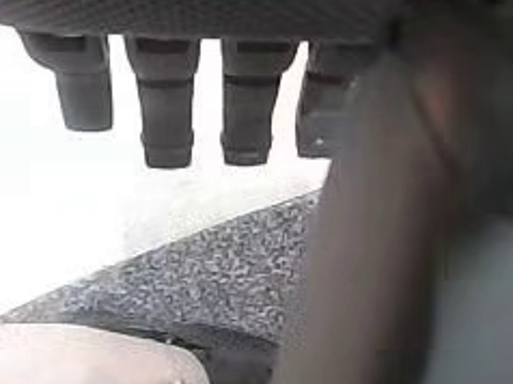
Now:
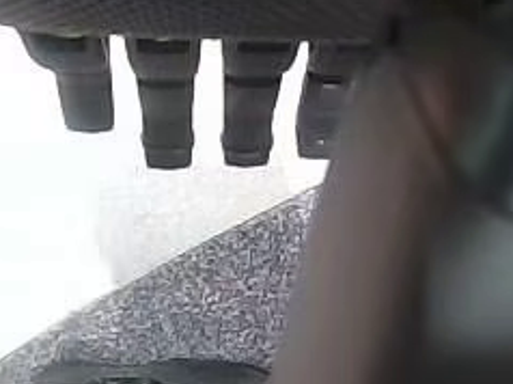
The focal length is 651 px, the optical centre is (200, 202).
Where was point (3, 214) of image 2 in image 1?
[51, 163]
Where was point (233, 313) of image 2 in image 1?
[259, 289]
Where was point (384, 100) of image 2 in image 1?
on the gripper
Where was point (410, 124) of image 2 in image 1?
on the gripper
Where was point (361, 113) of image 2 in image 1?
on the gripper
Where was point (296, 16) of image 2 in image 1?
on the gripper
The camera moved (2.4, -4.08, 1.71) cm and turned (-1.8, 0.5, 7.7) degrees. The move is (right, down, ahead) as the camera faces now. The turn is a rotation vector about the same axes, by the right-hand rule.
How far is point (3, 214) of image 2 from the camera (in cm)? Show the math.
Match in image 1: (51, 163)
Lens distortion: small
Corrected for the turn = (51, 163) rotated by (1.8, -0.5, -7.7) degrees = (39, 163)
Parallax in y = 163 − 214 = -51 px
Pixels from centre = 163 − 202 = -39 px
Depth = (focal length × move down − pixels from centre × move ahead) / parallax = (651 × (-4.08) − (-39) × 1.71) / (-51) = (-2656.08 − (-66.69)) / (-51) = -2589.39 / (-51) = 50.8 cm
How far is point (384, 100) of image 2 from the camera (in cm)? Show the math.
Match in image 1: it moves with the camera, so can't triangulate
Depth by eye ≈ 6.7 cm
